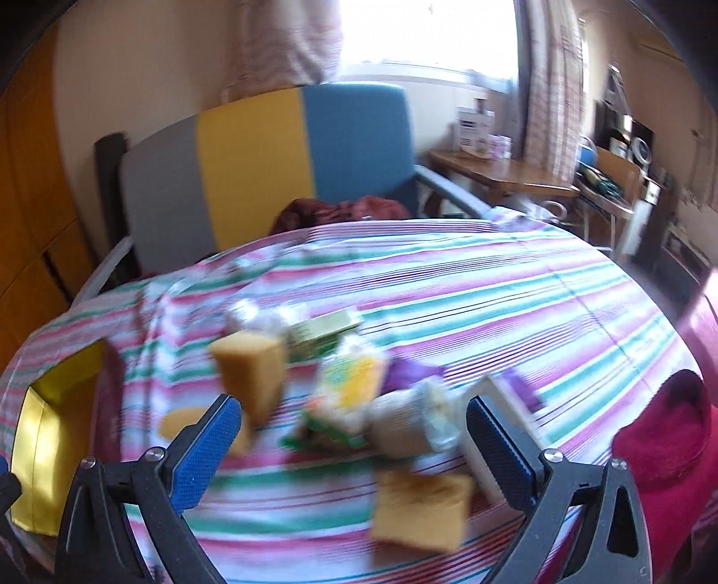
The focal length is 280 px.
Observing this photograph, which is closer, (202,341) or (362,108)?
(202,341)

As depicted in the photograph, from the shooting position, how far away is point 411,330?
326 mm

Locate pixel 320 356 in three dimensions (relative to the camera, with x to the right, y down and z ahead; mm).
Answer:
(-37, 47, 306)

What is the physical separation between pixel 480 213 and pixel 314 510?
68.7cm

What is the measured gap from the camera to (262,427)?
0.780 feet

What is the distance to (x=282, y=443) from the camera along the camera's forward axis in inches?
8.31

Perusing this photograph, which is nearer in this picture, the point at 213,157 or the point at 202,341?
the point at 202,341

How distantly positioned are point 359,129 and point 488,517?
1.012m

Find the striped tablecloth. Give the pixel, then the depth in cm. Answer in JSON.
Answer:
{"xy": [494, 292], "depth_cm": 36.7}

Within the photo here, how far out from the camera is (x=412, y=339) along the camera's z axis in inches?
12.42

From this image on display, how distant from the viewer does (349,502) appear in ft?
0.601

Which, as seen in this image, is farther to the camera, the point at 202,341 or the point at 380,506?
the point at 202,341

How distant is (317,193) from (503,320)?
0.754 metres

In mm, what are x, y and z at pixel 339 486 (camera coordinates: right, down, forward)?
(-11, 142, 195)

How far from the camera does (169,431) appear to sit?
17.7 cm

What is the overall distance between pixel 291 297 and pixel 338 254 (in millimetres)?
110

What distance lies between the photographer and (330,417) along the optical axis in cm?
20.3

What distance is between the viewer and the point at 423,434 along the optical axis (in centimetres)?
17.0
